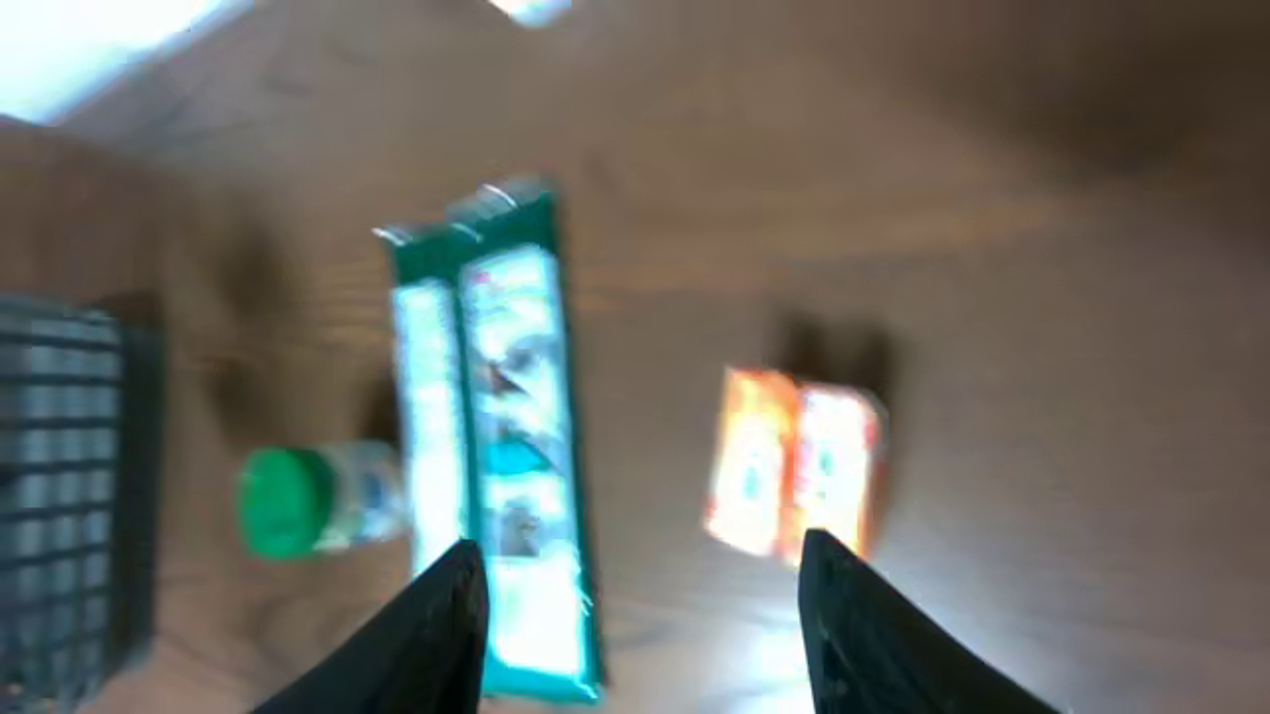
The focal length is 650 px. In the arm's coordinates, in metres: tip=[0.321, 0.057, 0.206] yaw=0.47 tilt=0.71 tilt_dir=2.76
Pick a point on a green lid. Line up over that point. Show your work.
Green lid: at (288, 475)
Where the gripper would land: (857, 479)
Error right in the picture ~ -0.320 m
Error up in the picture ~ -0.014 m
Picture right, in the arm's axes = (cos(yaw), sin(yaw)) = (cos(0.47), sin(0.47)) = (0.892, 0.453)
Picture up, in the arm's axes = (-sin(yaw), cos(yaw)) = (-0.453, 0.892)
Move = error right * picture right + error up * picture up = -0.320 * (0.892, 0.453) + (-0.014) * (-0.453, 0.892) = (-0.279, -0.157) m
Target = tip + move = (0.321, 0.057) + (-0.279, -0.157) = (0.042, -0.100) m
Distance to move = sqrt((-0.279)**2 + (-0.157)**2) = 0.320 m
Already lined up (within 0.02 m)? 0.320 >= 0.02, so no
